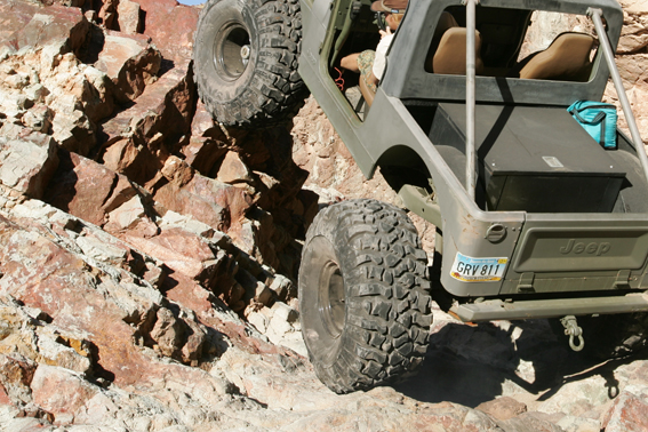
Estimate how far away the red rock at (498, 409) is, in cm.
457.0
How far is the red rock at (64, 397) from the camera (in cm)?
344.1
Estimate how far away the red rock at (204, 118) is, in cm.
678.5
